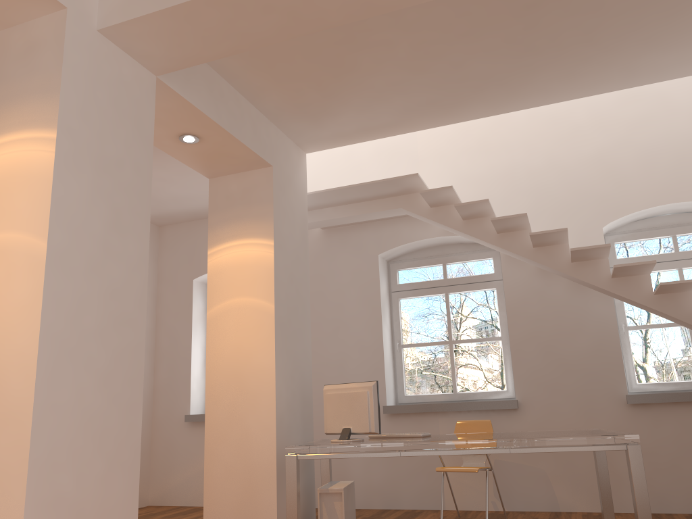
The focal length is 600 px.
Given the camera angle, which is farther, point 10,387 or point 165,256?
point 165,256

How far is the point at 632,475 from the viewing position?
361 cm

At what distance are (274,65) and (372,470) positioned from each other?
4.06 m

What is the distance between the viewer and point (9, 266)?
2778mm

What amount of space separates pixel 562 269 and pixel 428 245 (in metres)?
1.78

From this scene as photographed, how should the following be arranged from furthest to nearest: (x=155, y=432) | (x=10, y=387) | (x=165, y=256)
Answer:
1. (x=165, y=256)
2. (x=155, y=432)
3. (x=10, y=387)

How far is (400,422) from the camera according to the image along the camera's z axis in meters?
6.12

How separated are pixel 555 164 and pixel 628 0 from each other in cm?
248

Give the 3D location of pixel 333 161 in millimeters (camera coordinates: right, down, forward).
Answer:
(-148, -1162, 7080)

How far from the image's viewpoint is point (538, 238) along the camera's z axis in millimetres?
5086

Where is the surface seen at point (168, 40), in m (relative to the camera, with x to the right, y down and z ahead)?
(-0.99, -1.21, 3.33)

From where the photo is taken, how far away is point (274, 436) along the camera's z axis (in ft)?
14.8

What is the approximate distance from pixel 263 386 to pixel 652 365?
16.8 ft

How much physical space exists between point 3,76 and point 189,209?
13.5 feet

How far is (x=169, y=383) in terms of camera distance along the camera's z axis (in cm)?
721

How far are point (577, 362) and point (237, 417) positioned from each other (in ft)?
10.5

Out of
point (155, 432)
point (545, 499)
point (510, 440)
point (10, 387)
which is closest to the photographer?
point (10, 387)

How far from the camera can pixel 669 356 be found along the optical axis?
7242mm

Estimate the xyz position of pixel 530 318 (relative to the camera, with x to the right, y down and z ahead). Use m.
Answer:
(1.82, 0.58, 5.89)

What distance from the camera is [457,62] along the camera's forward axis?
4.37 metres

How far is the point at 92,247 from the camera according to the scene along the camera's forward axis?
298 centimetres

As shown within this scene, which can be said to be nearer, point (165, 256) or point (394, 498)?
point (394, 498)

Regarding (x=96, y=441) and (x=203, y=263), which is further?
(x=203, y=263)
